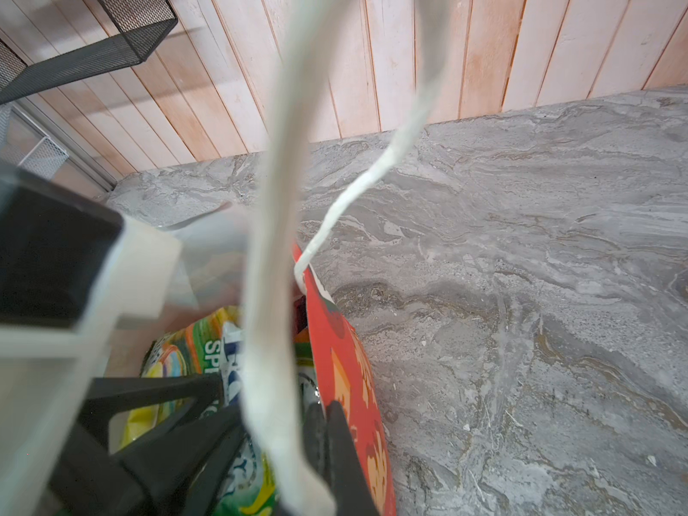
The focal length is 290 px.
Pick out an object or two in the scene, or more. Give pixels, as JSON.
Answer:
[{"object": "white cord handle", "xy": [271, 268]}]

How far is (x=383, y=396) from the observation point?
33.2cm

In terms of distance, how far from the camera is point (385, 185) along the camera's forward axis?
0.484m

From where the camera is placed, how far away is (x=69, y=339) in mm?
64

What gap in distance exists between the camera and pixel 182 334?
184mm

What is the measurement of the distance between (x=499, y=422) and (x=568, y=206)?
274 mm

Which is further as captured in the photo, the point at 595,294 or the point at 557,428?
the point at 595,294

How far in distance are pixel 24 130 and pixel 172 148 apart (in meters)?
0.276

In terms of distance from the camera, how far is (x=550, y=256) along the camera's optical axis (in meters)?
0.371

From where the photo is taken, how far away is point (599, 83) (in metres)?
0.464

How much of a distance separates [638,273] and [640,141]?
20.0 cm

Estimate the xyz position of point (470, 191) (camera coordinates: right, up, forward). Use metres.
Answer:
(0.186, 0.094, 0.442)

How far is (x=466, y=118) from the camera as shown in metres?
0.521

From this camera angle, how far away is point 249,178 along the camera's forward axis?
0.578 meters

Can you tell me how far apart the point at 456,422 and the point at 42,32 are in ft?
2.721

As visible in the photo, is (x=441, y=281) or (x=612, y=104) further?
(x=612, y=104)

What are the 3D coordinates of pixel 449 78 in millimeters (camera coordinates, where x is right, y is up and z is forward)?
(167, 270, 473)

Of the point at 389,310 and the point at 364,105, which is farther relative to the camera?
the point at 364,105
